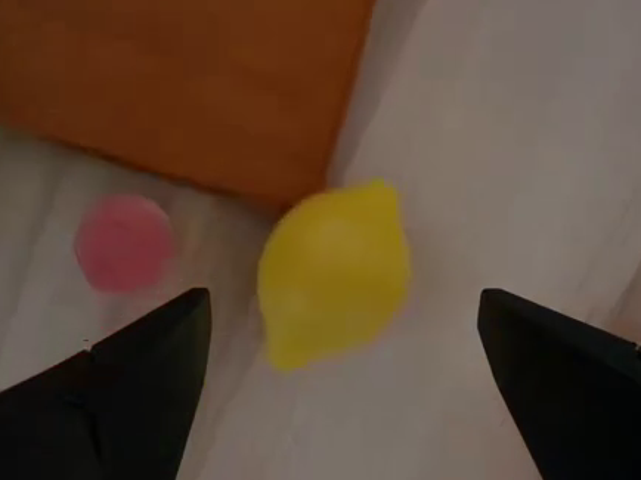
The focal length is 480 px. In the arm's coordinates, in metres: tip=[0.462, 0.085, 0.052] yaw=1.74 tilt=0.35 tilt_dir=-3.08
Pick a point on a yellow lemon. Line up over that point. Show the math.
Yellow lemon: at (336, 256)
Spot straight below the gripper: (340, 306)
Error right in the image ≈ -0.001 m
Error up in the image ≈ 0.013 m
Image right, in the arm's axes = (cos(yaw), sin(yaw)) = (cos(1.74), sin(1.74)) = (-0.168, 0.986)
Image up, in the arm's axes = (-sin(yaw), cos(yaw)) = (-0.986, -0.168)
Move = error right * image right + error up * image up = -0.001 * (-0.168, 0.986) + 0.013 * (-0.986, -0.168) = (-0.013, -0.003) m
New position = tip + move = (0.462, 0.085) + (-0.013, -0.003) = (0.449, 0.082) m
Length of the move = sqrt((-0.013)^2 + (-0.003)^2) = 0.013 m
Lined up to begin with (within 0.02 m)? 0.013 < 0.02, so yes
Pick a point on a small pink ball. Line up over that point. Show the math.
Small pink ball: at (126, 234)
Spot straight below the gripper: (340, 306)
Error right in the image ≈ -0.062 m
Error up in the image ≈ 0.020 m
Image right, in the arm's axes = (cos(yaw), sin(yaw)) = (cos(1.74), sin(1.74)) = (-0.168, 0.986)
Image up, in the arm's axes = (-sin(yaw), cos(yaw)) = (-0.986, -0.168)
Move = error right * image right + error up * image up = -0.062 * (-0.168, 0.986) + 0.020 * (-0.986, -0.168) = (-0.009, -0.064) m
New position = tip + move = (0.462, 0.085) + (-0.009, -0.064) = (0.453, 0.021) m
Length of the move = sqrt((-0.009)^2 + (-0.064)^2) = 0.065 m
Lined up to begin with (within 0.02 m)? 0.065 >= 0.02, so no
